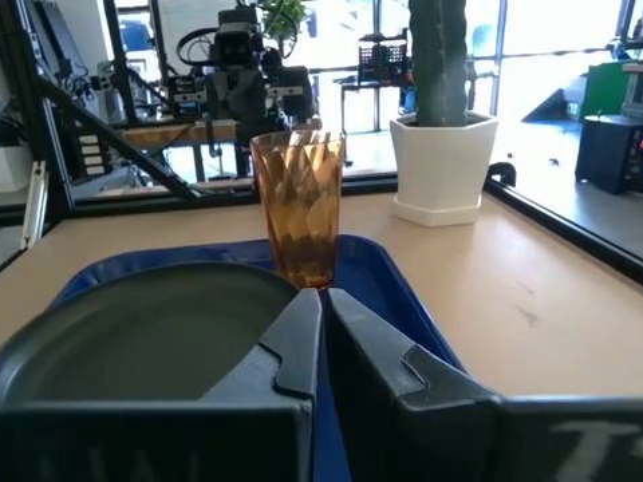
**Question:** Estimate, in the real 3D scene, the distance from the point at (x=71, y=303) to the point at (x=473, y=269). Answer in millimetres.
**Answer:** Around 426 mm, point to point.

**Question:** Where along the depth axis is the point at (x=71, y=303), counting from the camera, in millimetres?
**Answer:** The depth is 378 mm.

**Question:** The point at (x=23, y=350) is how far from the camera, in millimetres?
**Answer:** About 332 mm from the camera.

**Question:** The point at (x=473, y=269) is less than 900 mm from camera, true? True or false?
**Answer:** True.

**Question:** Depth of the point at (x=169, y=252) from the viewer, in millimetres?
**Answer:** Close to 560 mm.

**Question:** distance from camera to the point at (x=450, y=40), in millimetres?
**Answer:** The depth is 586 mm.

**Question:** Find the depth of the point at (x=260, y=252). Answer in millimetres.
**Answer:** Roughly 555 mm from the viewpoint.

